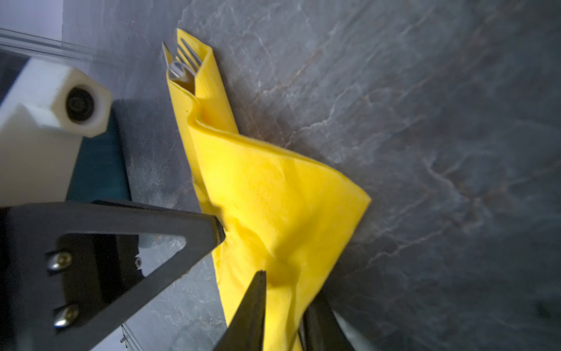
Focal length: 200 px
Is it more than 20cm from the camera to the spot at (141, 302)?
No
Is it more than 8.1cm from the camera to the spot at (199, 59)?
Yes
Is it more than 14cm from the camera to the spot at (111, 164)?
Yes
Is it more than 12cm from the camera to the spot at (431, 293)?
No
